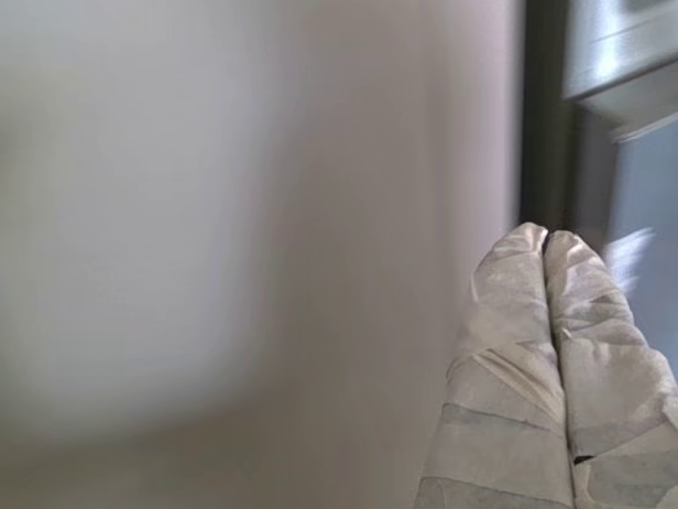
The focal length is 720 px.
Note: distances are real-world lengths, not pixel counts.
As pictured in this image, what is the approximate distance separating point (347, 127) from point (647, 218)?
0.834 ft

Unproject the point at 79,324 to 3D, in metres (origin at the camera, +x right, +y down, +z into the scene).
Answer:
(-0.147, 0.041, 0.454)

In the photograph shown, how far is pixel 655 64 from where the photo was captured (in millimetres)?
539

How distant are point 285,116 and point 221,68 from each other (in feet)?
0.160

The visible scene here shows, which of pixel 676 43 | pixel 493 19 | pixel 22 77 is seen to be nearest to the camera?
pixel 22 77

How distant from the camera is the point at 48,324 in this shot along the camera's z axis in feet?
1.459

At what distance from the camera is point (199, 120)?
1.362 ft

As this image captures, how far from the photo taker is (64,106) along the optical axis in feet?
1.240

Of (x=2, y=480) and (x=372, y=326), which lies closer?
(x=2, y=480)

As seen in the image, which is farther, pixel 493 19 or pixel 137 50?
pixel 493 19

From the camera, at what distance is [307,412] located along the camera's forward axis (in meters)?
0.609

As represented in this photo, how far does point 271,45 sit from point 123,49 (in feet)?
0.246

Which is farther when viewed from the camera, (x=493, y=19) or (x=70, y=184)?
(x=493, y=19)

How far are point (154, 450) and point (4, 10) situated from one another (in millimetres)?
317

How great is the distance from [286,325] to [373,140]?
0.497 ft

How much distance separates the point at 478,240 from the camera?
0.592m

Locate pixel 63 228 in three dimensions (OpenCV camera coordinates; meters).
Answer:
(-0.141, -0.013, 0.415)

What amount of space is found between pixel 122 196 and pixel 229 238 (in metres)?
0.072

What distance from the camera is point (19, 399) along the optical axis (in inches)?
18.28

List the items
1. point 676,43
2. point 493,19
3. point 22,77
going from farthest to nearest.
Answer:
point 676,43
point 493,19
point 22,77

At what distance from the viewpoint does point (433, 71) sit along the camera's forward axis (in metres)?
0.471

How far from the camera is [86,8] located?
0.358m

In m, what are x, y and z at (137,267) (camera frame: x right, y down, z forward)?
(-0.114, 0.008, 0.450)
